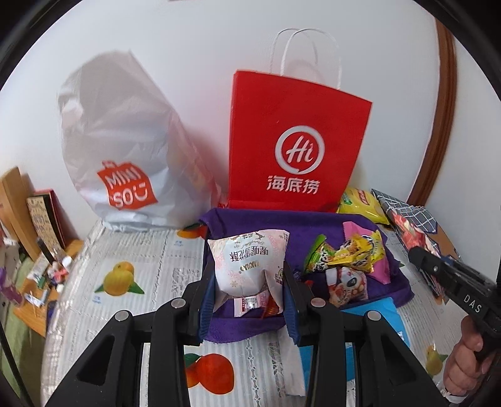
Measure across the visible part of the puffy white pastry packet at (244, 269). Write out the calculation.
True size ~ 3.8 cm
Edges: (215, 269), (282, 270)
Apparent size = sqrt((282 - 215)**2 + (270 - 269)**2) = 67 px
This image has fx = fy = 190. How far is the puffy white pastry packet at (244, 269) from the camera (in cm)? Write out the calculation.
Distance from the camera = focal length * true size / apparent size = 190 * 3.8 / 67 = 10.8 cm
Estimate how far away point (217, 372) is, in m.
0.16
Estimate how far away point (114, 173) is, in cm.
23.5
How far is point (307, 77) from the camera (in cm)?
31.8
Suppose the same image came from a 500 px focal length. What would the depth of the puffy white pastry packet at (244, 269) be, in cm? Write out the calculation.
Distance from the camera = focal length * true size / apparent size = 500 * 3.8 / 67 = 28.4 cm
